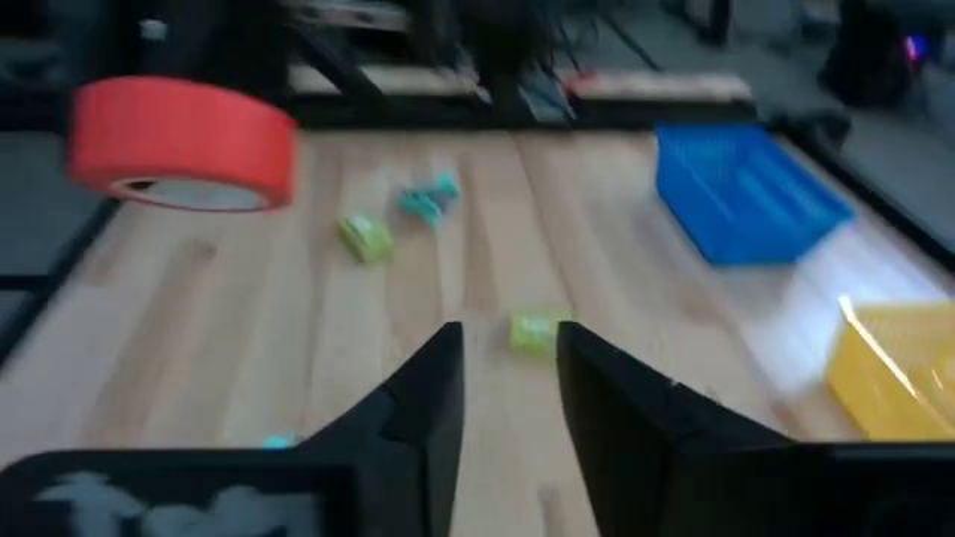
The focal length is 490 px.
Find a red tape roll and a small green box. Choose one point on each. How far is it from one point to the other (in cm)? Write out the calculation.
Red tape roll: at (181, 134), depth ≈ 12.7 cm
Small green box: at (366, 236), depth ≈ 39.2 cm
Difference across the image ≈ 1.4 cm
Depth difference = 39.2 - 12.7 = 26.5 cm
Distance = sqrt(difference across the image^2 + depth difference^2) = sqrt(1.4^2 + 26.5^2) = 26.5 cm
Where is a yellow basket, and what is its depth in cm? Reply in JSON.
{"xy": [890, 372], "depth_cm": 27.2}
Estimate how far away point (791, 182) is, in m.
0.444
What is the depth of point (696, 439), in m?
0.061
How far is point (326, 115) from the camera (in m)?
0.539
